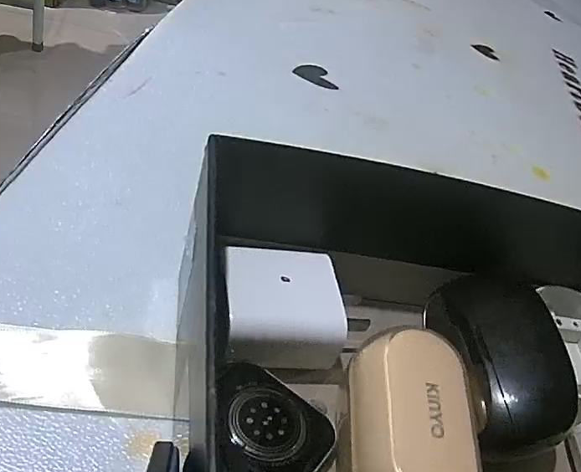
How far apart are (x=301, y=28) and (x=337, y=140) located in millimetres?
148

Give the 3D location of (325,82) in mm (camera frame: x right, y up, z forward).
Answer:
(24, 101, 403)

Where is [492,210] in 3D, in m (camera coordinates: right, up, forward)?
(0.079, 0.011, 0.236)

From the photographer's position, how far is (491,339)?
22.1 cm

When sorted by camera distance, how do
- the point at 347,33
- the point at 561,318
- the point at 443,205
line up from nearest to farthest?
the point at 443,205 < the point at 561,318 < the point at 347,33

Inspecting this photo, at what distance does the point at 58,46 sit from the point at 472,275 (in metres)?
1.788

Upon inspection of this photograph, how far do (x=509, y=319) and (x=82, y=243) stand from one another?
173mm

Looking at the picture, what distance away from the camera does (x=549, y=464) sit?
227 millimetres

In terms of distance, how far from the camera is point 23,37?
174.7 centimetres

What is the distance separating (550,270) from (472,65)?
0.962 ft

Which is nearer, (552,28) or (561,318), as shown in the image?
(561,318)

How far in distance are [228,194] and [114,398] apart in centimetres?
8.1

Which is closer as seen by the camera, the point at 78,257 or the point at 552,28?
the point at 78,257

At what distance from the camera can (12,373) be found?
19.0 cm

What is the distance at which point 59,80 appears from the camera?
5.332ft

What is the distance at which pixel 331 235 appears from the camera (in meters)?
0.236

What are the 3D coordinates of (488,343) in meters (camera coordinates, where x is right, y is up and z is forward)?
(0.073, -0.037, 0.219)

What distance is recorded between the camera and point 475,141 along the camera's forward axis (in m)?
0.406

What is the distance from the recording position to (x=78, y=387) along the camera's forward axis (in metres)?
0.196

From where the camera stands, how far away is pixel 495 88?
0.485 metres

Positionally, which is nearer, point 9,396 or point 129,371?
point 9,396

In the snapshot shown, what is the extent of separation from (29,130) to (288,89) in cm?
125.1

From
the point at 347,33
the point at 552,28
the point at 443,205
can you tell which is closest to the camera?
the point at 443,205
